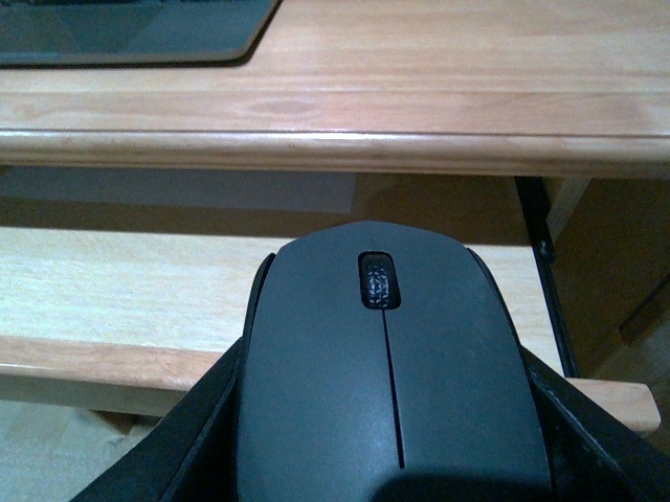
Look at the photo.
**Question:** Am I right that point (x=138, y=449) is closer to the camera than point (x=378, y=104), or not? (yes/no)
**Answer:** Yes

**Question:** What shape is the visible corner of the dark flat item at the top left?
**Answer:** Rounded

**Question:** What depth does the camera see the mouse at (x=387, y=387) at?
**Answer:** Approximately 7.4 cm

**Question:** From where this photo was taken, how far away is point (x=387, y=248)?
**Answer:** Approximately 9.8 cm

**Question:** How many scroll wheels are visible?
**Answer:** One

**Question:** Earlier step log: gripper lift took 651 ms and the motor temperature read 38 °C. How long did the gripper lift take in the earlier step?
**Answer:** 651 ms

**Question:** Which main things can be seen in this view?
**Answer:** A dark computer mouse, a wooden desk with a pale pull-out shelf below its top, and a dark flat object on the desk.

